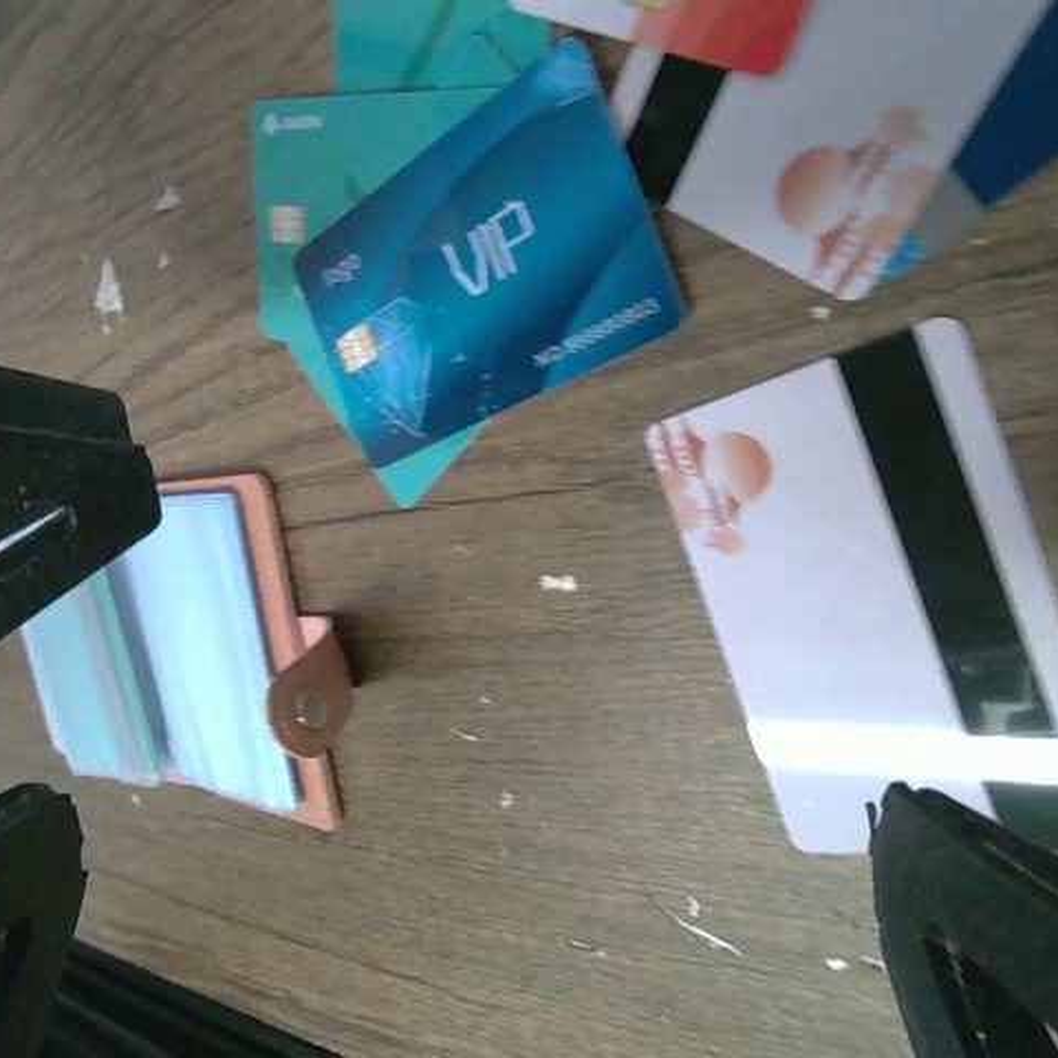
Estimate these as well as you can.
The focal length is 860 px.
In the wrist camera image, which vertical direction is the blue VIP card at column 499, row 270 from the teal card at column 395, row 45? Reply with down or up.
Down.
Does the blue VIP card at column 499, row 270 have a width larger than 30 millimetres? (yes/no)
Yes.
